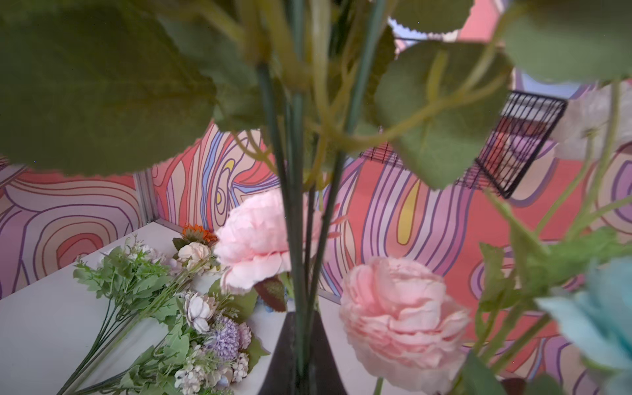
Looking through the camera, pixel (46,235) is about 52 centimetres away.
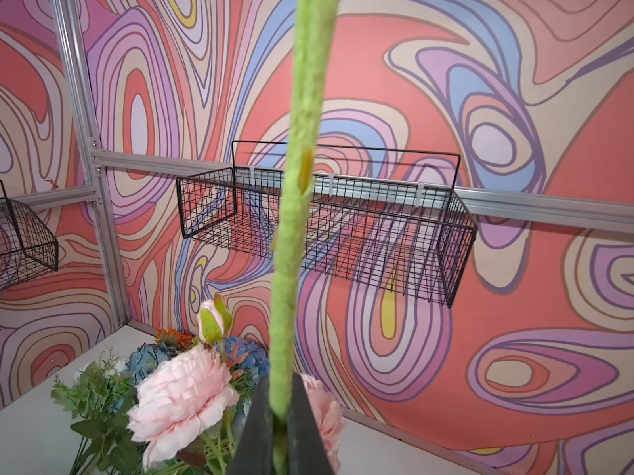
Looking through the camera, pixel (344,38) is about 43 centimetres away.
